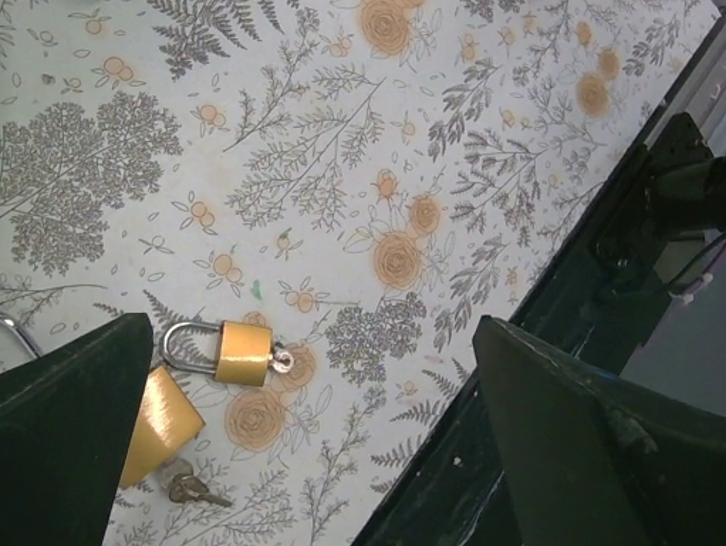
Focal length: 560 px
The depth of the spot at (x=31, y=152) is 28.7 cm.
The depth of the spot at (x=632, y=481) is 8.0 cm.
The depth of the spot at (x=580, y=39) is 50.8 cm.
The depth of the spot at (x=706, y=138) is 59.9 cm.
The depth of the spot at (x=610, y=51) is 52.8 cm.
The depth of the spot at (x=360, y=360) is 38.7 cm.
